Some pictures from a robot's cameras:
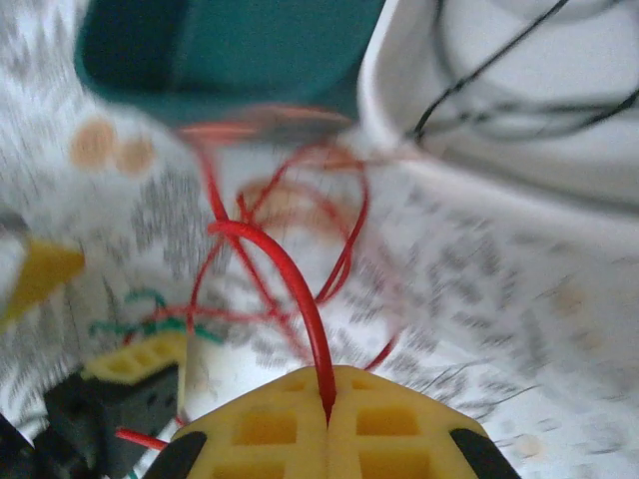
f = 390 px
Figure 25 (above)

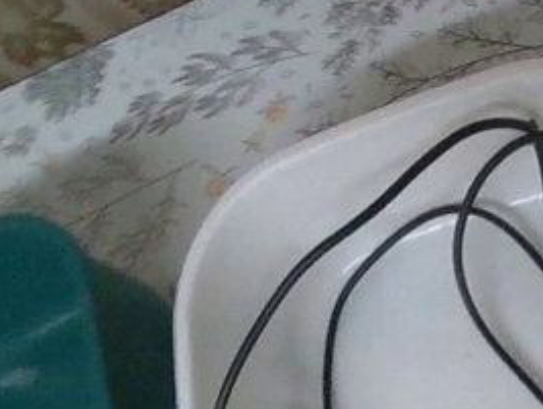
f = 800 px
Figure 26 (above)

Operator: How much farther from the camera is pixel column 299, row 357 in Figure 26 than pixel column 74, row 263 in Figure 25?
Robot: 55 mm.
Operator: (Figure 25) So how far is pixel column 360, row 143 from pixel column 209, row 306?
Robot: Approximately 126 mm.
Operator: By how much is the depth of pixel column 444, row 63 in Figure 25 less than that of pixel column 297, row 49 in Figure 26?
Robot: 144 mm.
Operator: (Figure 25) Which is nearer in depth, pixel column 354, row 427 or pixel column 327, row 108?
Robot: Pixel column 354, row 427.
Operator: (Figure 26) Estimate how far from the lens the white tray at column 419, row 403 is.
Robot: Approximately 266 mm.
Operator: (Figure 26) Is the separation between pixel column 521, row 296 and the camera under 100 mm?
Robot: No.
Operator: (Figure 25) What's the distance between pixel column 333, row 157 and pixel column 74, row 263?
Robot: Approximately 170 mm.
